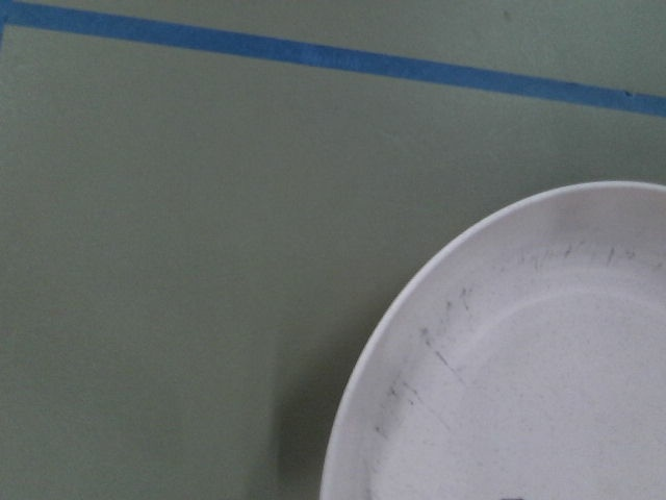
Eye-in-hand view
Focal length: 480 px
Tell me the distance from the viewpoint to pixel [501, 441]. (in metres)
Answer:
Looks like 0.175 metres.
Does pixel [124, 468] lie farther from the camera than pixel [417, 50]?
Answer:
no
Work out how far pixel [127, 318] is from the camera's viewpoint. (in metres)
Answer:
That's 0.170 metres.
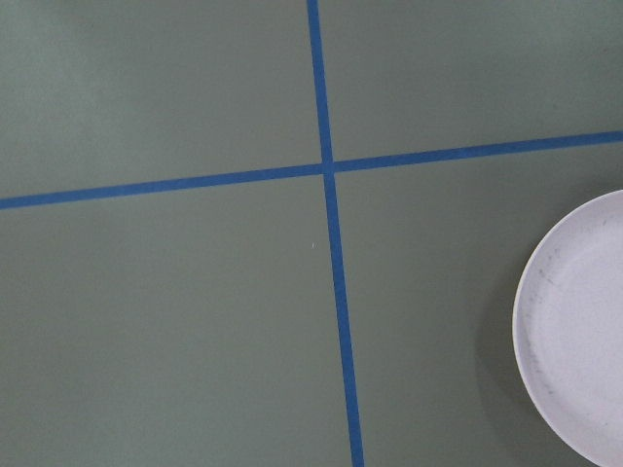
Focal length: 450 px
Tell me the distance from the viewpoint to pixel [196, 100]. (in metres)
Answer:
Looks like 0.414 metres.
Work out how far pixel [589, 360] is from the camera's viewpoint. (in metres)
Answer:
That's 0.375 metres.
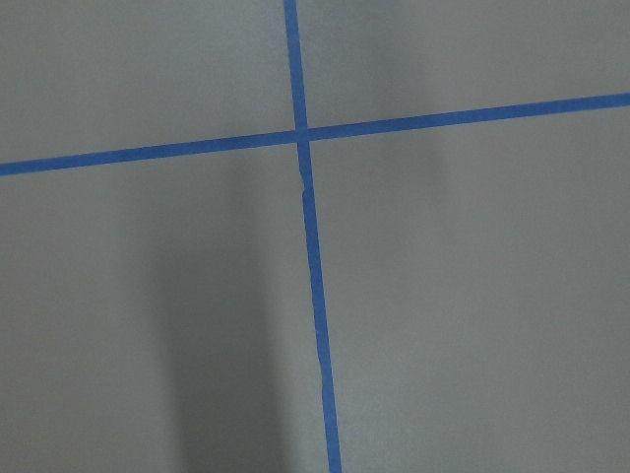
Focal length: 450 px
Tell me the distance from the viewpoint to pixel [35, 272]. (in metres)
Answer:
Looks like 0.371 metres.
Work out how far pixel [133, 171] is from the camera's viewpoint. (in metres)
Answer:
That's 0.371 metres.
